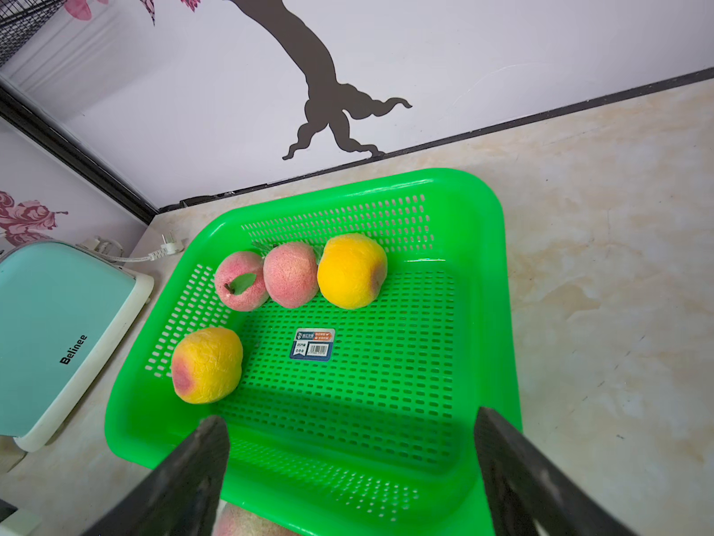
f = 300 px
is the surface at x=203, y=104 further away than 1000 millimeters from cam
No
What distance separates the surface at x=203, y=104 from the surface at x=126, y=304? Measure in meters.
0.350 meters
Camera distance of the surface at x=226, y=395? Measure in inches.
13.6 inches
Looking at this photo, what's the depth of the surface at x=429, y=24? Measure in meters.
0.370 meters
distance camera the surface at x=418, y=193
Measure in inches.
11.4 inches
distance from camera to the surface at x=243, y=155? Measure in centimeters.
58.6 centimeters
